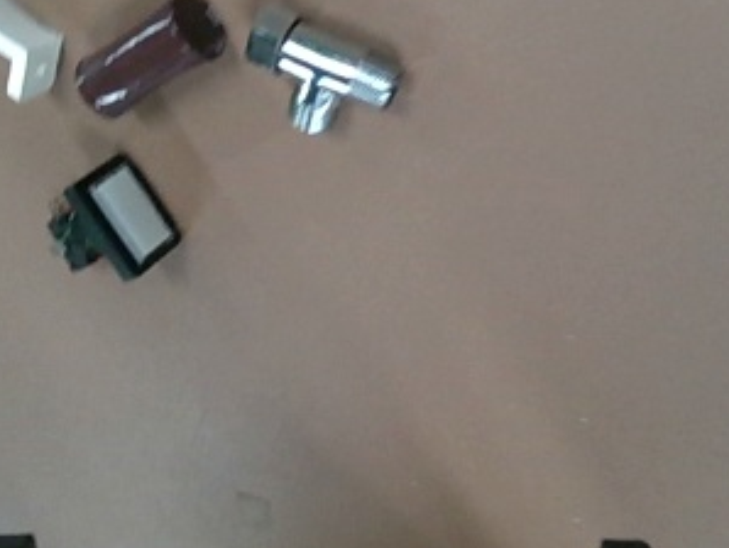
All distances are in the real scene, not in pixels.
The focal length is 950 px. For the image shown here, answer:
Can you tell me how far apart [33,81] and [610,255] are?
254mm

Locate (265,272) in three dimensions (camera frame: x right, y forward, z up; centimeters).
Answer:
(-4.5, 43.8, 0.1)

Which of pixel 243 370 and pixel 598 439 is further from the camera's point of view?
pixel 243 370

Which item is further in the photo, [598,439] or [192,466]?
[192,466]

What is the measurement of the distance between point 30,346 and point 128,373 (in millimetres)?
63

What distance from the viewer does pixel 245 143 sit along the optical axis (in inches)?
16.01

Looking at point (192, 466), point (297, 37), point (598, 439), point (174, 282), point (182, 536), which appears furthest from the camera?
point (182, 536)

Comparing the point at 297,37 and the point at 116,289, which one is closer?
the point at 297,37

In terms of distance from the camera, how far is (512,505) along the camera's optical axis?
0.454 metres

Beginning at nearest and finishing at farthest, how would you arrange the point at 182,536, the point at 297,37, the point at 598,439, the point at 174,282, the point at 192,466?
the point at 297,37 < the point at 598,439 < the point at 174,282 < the point at 192,466 < the point at 182,536

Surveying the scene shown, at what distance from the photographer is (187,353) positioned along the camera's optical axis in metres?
0.484

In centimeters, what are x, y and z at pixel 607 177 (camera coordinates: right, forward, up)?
(9.1, 35.3, 3.6)

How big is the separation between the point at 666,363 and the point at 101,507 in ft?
1.171

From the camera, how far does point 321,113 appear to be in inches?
14.44

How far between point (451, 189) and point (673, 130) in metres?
0.090

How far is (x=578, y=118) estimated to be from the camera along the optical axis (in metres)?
0.346

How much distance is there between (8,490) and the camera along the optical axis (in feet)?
1.988

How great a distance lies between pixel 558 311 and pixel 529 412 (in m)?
0.056

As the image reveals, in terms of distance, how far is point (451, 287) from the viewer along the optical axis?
405 mm

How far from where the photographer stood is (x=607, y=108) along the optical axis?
340 millimetres

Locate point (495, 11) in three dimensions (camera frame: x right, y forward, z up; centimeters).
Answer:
(4.7, 33.7, 9.5)

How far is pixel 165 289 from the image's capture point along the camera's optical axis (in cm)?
46.7

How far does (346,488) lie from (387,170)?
0.185 m
